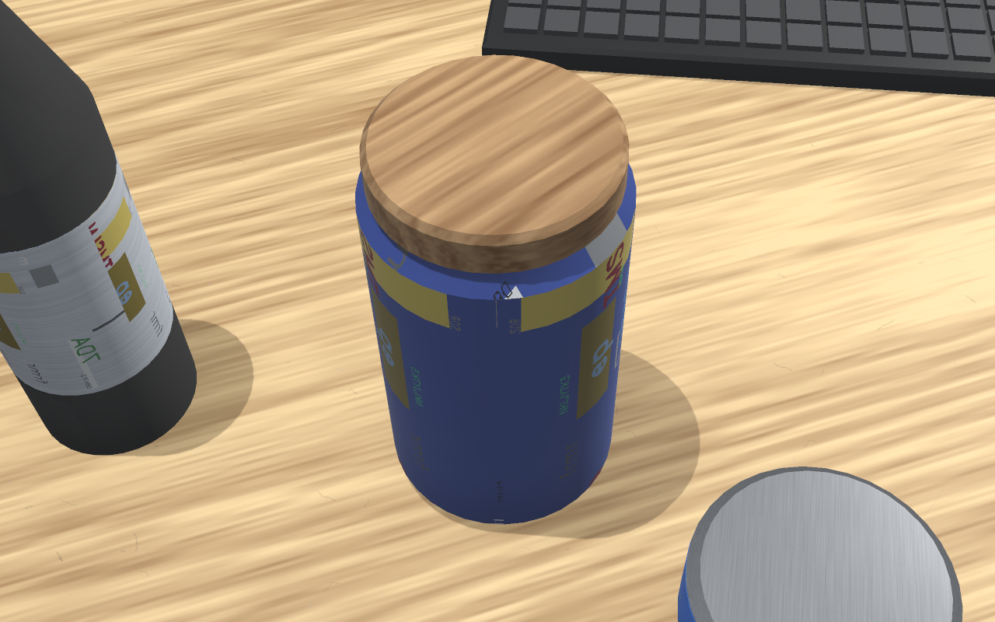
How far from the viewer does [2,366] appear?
468 millimetres

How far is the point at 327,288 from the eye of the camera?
0.49 meters

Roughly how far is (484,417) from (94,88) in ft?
1.03

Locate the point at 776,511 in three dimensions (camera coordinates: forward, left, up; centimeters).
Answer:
(38.3, -9.0, -6.5)

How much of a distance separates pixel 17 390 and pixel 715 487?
0.27 m

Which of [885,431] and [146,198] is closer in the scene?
[885,431]

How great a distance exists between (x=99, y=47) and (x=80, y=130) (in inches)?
10.43

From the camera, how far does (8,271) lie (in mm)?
358

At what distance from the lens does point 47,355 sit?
392mm

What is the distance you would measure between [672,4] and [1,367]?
1.126ft

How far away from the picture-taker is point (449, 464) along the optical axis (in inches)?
15.34

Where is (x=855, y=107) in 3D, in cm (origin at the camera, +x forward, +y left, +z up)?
(54.9, -16.6, 9.4)

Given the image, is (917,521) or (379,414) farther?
(379,414)

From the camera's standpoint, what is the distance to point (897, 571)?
36.9cm

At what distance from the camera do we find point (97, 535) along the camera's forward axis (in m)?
0.42

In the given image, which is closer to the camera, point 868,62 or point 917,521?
point 917,521

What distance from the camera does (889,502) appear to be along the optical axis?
384 millimetres

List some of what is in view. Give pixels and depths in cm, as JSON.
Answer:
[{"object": "jar", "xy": [497, 279], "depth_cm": 31.4}]
